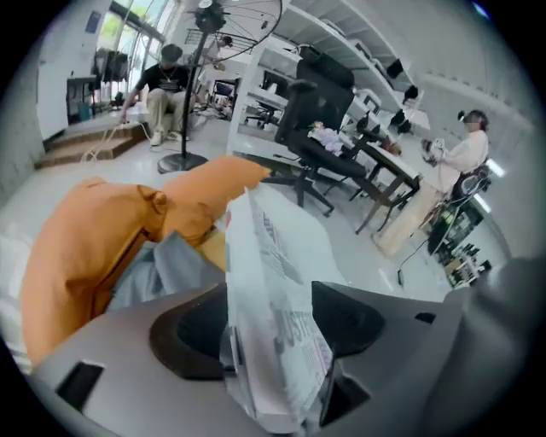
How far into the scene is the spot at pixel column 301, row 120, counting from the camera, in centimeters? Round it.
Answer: 77 centimeters
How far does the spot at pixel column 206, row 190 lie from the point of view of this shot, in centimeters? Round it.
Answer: 28 centimeters
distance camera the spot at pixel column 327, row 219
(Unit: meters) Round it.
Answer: 1.00 meters
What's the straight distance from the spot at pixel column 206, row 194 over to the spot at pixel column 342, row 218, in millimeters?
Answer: 1160 millimeters
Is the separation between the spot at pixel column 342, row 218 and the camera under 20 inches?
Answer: No
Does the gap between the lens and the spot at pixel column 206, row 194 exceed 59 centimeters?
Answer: No
